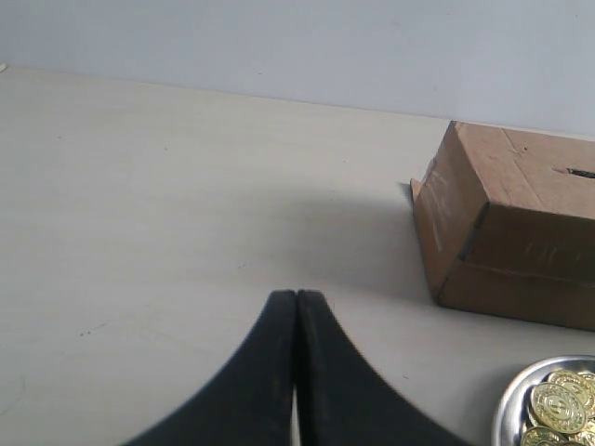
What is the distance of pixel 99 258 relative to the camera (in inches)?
14.42

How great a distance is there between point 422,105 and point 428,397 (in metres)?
0.474

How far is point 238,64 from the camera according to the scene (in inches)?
25.20

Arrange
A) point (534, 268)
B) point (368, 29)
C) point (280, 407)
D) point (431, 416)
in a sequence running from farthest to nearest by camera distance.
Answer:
1. point (368, 29)
2. point (534, 268)
3. point (431, 416)
4. point (280, 407)

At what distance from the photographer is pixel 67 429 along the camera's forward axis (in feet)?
0.847

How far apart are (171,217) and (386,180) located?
241 mm

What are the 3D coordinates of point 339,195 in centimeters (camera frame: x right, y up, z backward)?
(4.7, 0.7, -48.3)

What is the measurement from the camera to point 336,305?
0.357 m

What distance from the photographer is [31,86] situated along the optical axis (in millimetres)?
603

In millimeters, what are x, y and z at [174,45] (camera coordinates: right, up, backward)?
(-165, 213, -624)

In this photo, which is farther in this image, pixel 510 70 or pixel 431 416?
pixel 510 70

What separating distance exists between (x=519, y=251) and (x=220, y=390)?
0.308m

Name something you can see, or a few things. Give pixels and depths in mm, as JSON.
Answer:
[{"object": "box", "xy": [521, 224], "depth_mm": 315}]

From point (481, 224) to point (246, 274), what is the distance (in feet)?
0.596

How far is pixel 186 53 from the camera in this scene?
0.631 metres

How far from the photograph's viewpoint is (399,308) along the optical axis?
36.3 centimetres

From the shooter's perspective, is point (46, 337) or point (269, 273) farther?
point (269, 273)

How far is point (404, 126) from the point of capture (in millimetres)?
644
